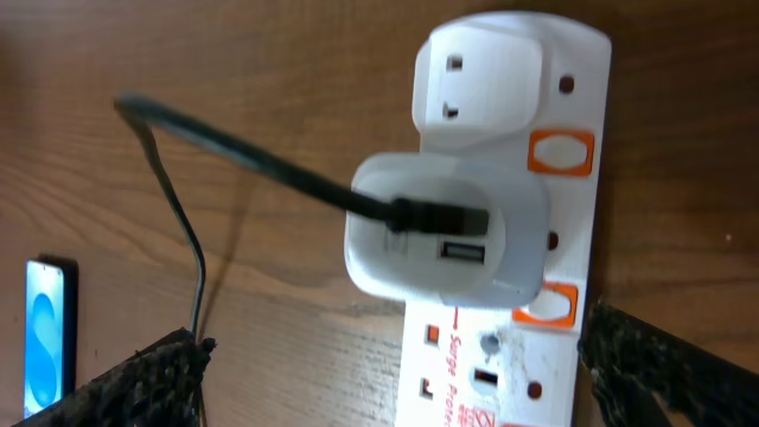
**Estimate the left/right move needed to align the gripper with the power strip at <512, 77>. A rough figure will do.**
right 5cm

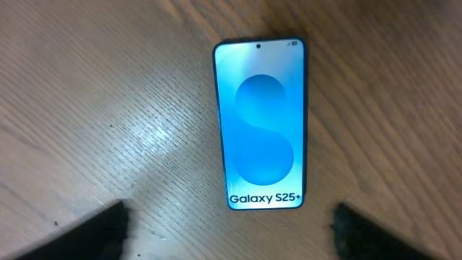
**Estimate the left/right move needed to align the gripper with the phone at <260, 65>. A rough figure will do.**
right 2cm

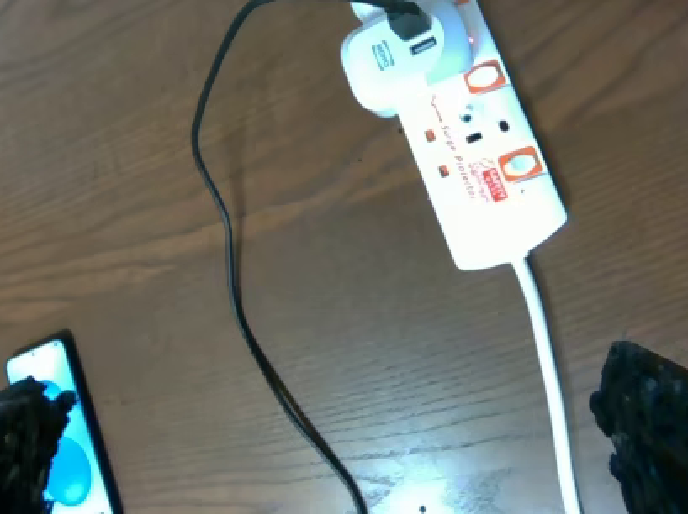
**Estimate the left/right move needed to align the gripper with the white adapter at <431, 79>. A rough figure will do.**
right 7cm

